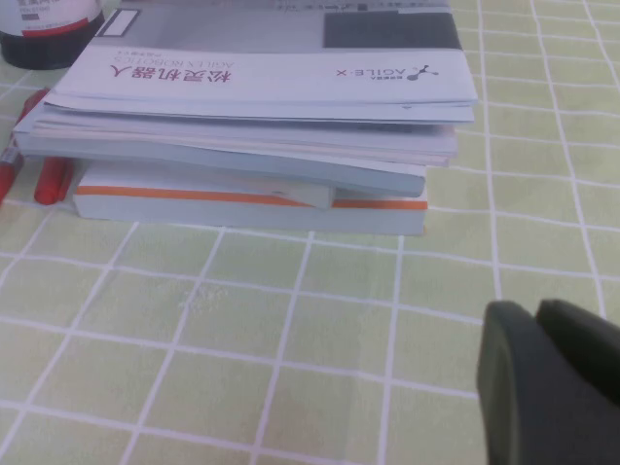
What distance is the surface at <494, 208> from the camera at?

Around 33.0 centimetres.

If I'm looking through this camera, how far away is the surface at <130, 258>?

Around 30.0 centimetres.

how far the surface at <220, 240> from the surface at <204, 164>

Around 4.1 centimetres.

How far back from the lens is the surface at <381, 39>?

Around 33.8 centimetres.

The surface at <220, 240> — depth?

Around 30.9 centimetres.

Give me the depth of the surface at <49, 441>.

Around 22.7 centimetres.

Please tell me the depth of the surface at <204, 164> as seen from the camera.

Around 29.5 centimetres.

